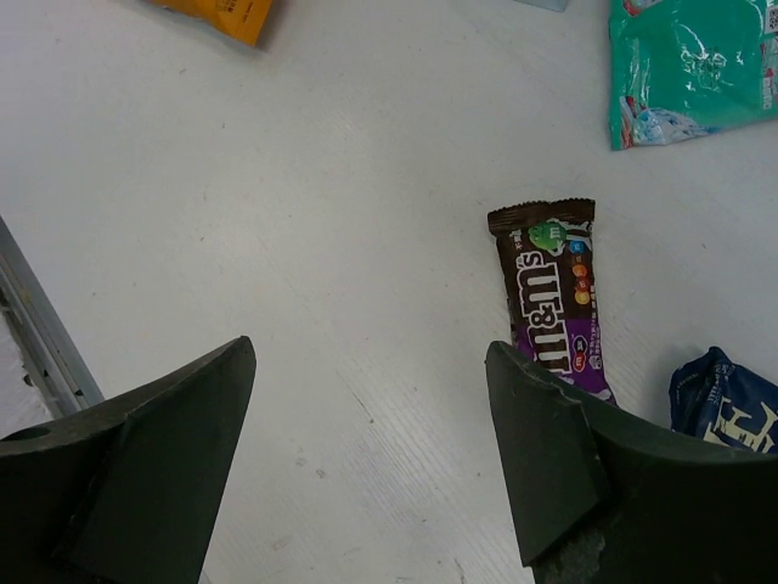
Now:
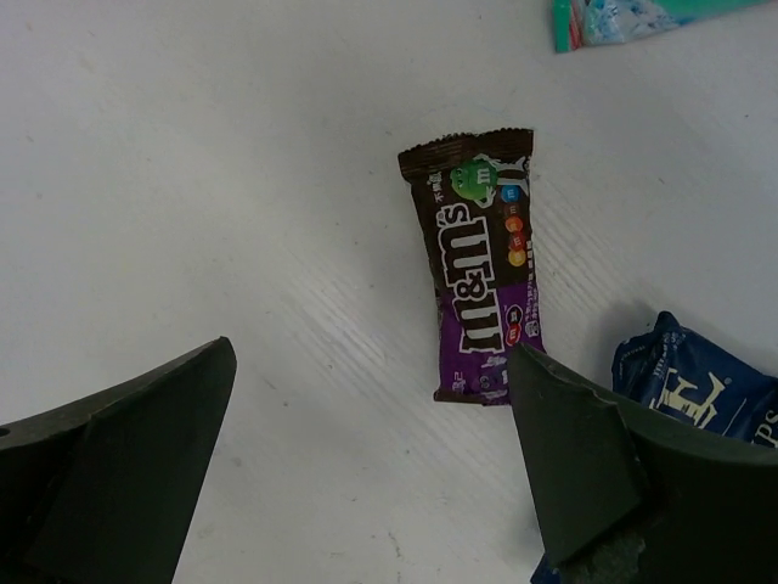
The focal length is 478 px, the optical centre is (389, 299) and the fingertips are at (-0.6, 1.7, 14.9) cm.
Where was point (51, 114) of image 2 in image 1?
[224, 183]
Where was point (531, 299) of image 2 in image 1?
[594, 336]
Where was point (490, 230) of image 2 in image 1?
[560, 273]
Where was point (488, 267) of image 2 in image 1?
[557, 301]
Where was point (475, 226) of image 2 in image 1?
[548, 269]
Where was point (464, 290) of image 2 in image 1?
[537, 319]
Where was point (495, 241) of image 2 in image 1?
[564, 282]
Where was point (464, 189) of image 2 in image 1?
[539, 241]
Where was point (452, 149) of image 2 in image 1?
[530, 212]
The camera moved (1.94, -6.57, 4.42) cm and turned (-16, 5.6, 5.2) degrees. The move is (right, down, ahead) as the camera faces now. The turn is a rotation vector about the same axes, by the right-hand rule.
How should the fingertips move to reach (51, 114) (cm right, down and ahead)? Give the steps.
Same point in image 1: (224, 183)
Lens distortion: small
With the camera's turn undone = (224, 183) rotated by (16, -5.6, -5.2) degrees = (128, 39)
Disparity in x = 128 - 51 = 77 px
Pixels from centre = 128 - 389 = -261 px
Depth = (focal length * move right - pixels from centre * move ahead) / disparity = (478 * 1.94 - (-261) * 4.42) / 77 = (927.32 - (-1153.62)) / 77 = 2080.94 / 77 = 27.0 cm
Right of the camera ≈ -19.4 cm
Down from the camera ≈ -10.6 cm
From the fingertips = (right, down, depth) - fingertips = (-19.4, -10.6, 27.0) - (-0.6, 1.7, 14.9) = (-18.8, -12.3, 12.1) cm
Would closing now pinch that exact spot? no
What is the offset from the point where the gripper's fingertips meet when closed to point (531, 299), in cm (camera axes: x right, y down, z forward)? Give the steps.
Same point in image 1: (594, 336)
Lens distortion: small
With the camera's turn undone = (594, 336) rotated by (16, -5.6, -5.2) degrees = (541, 186)
Disparity in y = 186 - 299 = -113 px
Pixels from centre = 186 - 299 = -113 px
Depth = (focal length * move down - pixels from centre * move ahead) / disparity = (478 * (-6.57) - (-113) * 4.42) / (-113) = (-3140.46 - (-499.46)) / (-113) = -2641 / (-113) = 23.4 cm
Right of the camera = (x - centre x) * depth / focal length = (531 - 389) * 23.4 / 478 = 7.0 cm
Down from the camera = (y - centre y) * depth / focal length = (299 - 299) * 23.4 / 478 = 0.0 cm
From the fingertips = (right, down, depth) - fingertips = (7.0, 0.0, 23.4) - (-0.6, 1.7, 14.9) = (7.6, -1.7, 8.5) cm
Would closing now pinch that exact spot? no
